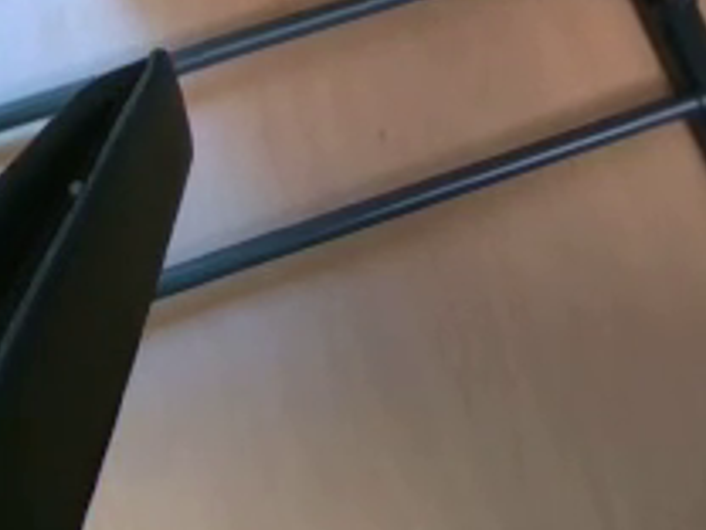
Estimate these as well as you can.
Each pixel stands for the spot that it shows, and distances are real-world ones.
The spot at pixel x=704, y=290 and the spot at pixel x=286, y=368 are 30.2 centimeters apart.
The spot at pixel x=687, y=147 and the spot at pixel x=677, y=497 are 25.8 centimeters apart.
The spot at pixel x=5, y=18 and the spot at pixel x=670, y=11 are 52.5 centimeters apart.
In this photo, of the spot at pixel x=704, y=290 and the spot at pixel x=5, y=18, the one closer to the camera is the spot at pixel x=704, y=290.
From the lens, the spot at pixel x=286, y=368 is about 80.5 centimeters away.
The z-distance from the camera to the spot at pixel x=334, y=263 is 82.5 centimeters.
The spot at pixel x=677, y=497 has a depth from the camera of 74.6 centimeters.
